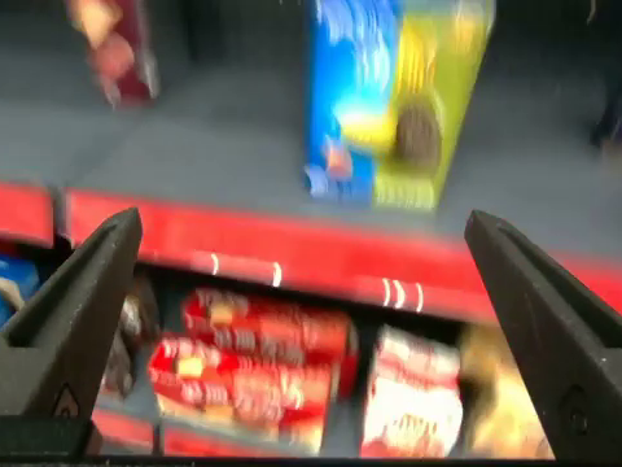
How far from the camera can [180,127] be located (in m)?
0.381

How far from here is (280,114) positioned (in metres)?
0.403

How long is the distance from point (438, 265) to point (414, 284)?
0.020m

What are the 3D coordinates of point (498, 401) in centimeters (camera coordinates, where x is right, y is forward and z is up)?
(20.8, 50.0, -18.8)

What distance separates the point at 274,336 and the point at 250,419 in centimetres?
11.2

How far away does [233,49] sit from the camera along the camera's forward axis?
50.7 cm

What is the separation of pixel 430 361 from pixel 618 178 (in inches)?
10.91

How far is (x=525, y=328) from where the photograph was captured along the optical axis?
0.100 m

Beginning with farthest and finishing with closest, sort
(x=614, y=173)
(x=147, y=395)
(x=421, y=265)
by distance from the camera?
(x=147, y=395) > (x=614, y=173) > (x=421, y=265)

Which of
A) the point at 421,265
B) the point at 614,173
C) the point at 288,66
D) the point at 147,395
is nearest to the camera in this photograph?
the point at 421,265

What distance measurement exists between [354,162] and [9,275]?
0.592 metres

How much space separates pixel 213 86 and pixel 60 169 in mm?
189

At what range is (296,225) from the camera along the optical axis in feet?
0.954

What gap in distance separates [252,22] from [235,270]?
1.064 ft

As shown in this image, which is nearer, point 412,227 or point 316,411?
point 412,227

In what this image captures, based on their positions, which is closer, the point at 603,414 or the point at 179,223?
the point at 603,414

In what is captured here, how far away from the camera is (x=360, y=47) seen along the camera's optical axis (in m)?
0.249

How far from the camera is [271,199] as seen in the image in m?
0.303

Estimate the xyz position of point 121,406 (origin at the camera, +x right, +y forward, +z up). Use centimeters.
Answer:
(-27.9, 60.5, -25.3)

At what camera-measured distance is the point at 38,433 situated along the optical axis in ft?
0.189

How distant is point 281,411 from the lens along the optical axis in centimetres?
53.5

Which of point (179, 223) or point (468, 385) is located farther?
point (468, 385)

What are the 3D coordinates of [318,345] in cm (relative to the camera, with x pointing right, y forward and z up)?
(0.7, 57.1, -14.8)
